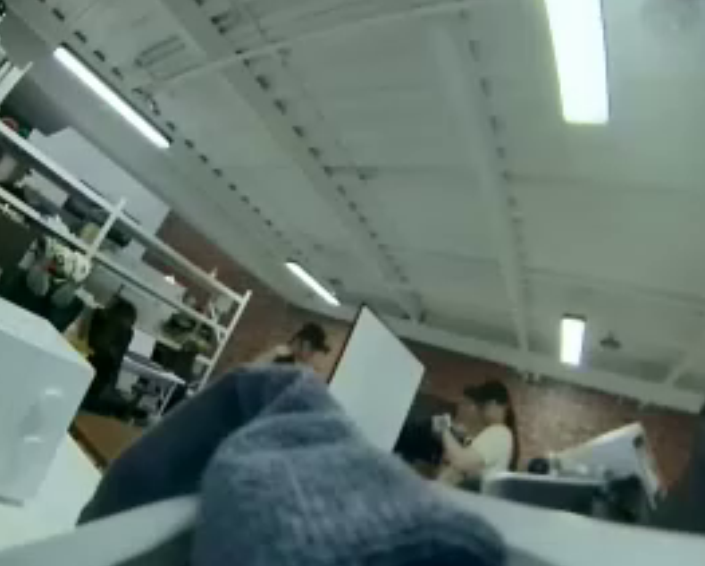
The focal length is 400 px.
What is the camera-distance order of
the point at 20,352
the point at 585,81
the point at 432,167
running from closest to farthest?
the point at 20,352
the point at 585,81
the point at 432,167

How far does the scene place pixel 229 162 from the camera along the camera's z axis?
365.0 centimetres

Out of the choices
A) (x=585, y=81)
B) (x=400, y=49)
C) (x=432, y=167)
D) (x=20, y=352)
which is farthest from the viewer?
(x=432, y=167)

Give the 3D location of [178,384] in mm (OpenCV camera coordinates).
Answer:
(-1582, 944, 3425)

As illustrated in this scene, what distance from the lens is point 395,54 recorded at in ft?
6.285

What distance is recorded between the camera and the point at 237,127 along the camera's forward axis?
119.86 inches

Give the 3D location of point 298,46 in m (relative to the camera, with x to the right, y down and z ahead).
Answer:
(-0.278, -1.338, 2.085)

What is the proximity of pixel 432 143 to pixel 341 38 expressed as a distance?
2.759ft

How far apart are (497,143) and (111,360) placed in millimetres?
2679

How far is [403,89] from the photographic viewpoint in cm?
212.3

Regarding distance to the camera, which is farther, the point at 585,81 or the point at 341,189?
the point at 341,189

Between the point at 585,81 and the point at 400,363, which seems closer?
the point at 585,81

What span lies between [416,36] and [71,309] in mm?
2271

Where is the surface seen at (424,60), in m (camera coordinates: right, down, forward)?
(0.379, -1.109, 1.884)

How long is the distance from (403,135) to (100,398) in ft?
8.414

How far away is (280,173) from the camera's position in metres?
3.485

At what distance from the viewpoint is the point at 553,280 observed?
10.533ft

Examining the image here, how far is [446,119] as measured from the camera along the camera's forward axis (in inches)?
86.81

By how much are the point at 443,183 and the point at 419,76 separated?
2.961ft

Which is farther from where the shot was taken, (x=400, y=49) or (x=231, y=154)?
(x=231, y=154)

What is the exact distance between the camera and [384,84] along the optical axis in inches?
84.21

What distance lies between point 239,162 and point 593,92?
3035mm

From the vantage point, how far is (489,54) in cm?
170.9
